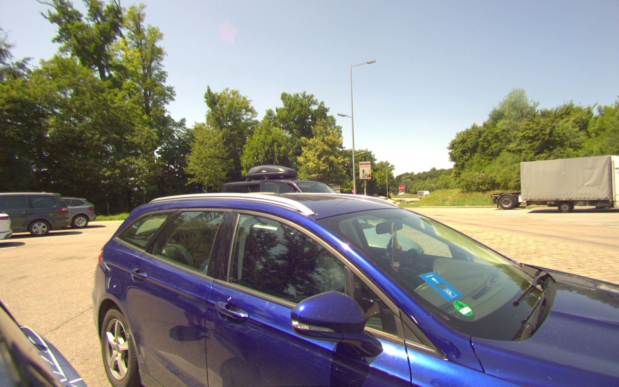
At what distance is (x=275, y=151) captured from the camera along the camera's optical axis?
35095mm

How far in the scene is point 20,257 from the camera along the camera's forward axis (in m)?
8.15

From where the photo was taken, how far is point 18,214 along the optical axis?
12.2m

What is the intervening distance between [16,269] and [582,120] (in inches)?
2030

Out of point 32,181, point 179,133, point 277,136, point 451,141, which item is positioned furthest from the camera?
point 451,141

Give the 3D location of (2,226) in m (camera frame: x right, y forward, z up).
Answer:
(-9.35, 9.97, -1.02)

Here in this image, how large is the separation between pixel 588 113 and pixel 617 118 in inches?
297

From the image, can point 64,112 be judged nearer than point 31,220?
No

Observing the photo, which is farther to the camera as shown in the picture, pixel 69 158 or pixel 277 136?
pixel 277 136

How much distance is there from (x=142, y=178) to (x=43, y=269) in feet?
82.1

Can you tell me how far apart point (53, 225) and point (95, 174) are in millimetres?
13019

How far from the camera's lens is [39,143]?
22.7 m

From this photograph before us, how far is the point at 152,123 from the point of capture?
35.7 meters

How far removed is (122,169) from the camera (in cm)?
2992

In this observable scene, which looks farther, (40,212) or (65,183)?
(65,183)

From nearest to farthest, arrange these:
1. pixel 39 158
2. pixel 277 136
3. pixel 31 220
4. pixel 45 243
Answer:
pixel 45 243 < pixel 31 220 < pixel 39 158 < pixel 277 136

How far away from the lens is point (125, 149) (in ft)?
88.1

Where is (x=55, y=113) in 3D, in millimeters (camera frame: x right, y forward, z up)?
(-20937, 27021, 6492)

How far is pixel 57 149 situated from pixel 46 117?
14.8 ft

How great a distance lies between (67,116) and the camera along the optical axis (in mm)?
25226

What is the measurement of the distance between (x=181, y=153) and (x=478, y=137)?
4144 cm

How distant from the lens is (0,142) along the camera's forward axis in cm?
2062

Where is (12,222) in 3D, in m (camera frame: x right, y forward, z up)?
(-11.03, 12.12, -1.10)
